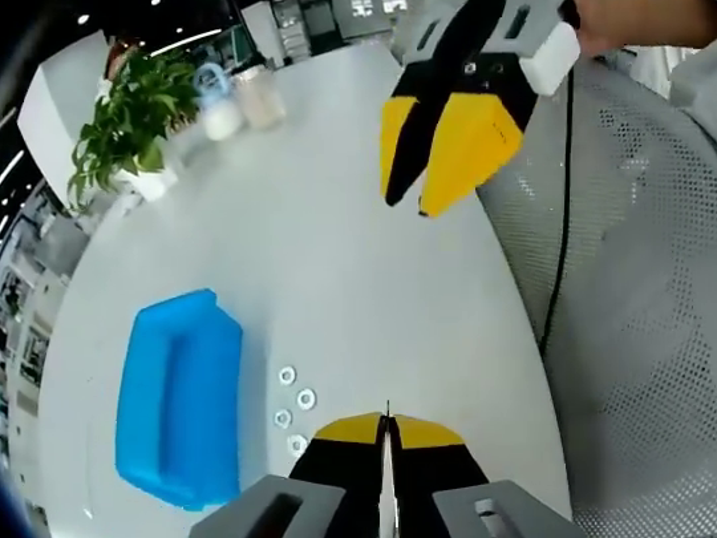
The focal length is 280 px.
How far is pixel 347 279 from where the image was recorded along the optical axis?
0.790 feet

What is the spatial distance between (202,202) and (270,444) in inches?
15.63

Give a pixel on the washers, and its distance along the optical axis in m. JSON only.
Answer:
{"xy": [306, 399], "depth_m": 0.189}

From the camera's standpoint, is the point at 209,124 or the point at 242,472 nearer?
the point at 242,472

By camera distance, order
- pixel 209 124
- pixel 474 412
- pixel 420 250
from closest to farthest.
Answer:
pixel 474 412 → pixel 420 250 → pixel 209 124

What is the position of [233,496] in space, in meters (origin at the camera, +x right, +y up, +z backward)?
(-0.099, -0.163, -0.142)

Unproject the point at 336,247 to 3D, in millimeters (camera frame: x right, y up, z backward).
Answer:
(-21, 20, -266)

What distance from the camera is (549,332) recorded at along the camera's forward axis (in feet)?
0.556

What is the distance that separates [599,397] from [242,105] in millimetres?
680

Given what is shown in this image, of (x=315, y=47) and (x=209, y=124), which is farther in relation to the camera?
(x=315, y=47)

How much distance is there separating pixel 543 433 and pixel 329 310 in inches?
7.28

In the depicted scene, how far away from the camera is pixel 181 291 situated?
0.302 meters

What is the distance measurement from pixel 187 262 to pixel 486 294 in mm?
356

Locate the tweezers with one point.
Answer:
(388,419)

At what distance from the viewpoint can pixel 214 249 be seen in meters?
0.327

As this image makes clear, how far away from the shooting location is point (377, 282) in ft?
0.757

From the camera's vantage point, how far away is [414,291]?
0.216m

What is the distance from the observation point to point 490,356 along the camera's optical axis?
0.558 feet

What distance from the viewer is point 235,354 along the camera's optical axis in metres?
0.218
